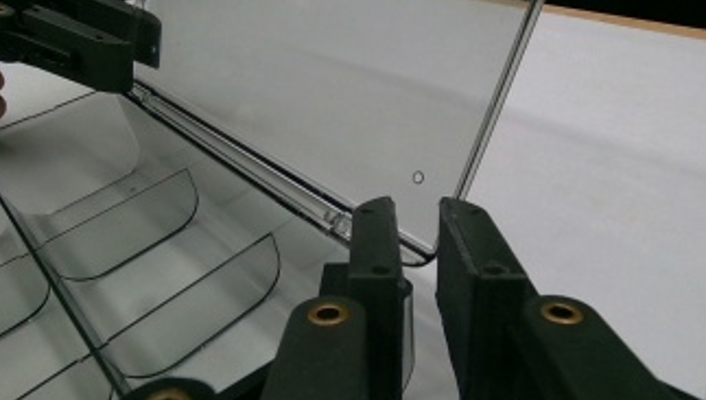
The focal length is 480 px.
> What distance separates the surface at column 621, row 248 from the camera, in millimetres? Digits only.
166
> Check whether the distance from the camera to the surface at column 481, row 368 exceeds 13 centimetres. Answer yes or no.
no
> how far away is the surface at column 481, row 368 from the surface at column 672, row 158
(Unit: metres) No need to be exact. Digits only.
0.18
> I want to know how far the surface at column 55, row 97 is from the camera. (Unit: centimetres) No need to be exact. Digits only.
33
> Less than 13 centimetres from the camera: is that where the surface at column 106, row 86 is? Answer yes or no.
no
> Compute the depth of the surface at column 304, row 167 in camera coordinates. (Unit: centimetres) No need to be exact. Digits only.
14
